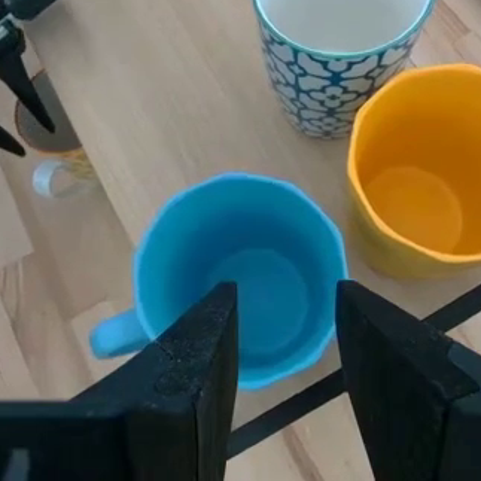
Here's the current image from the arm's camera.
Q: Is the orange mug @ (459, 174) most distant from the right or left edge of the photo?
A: Left
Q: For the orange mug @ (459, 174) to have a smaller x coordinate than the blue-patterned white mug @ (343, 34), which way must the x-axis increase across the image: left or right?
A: Left
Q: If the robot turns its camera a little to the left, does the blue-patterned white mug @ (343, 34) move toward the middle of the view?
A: No
